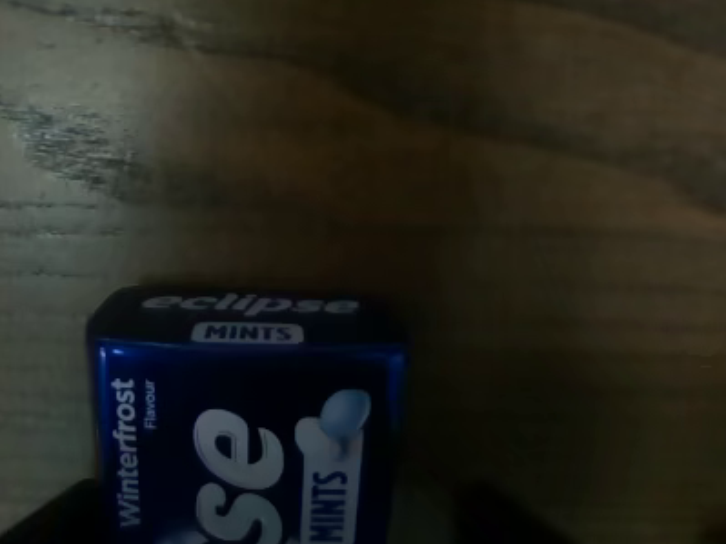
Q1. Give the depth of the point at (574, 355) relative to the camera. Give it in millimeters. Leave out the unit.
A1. 99

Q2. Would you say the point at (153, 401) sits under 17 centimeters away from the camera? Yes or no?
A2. Yes.

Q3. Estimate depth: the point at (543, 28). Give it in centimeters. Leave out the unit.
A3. 8.7

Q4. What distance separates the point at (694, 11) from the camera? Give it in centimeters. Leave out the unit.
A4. 8.9

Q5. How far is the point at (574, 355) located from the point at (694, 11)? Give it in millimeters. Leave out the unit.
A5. 52

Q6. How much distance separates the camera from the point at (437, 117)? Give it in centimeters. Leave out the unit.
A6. 8.7

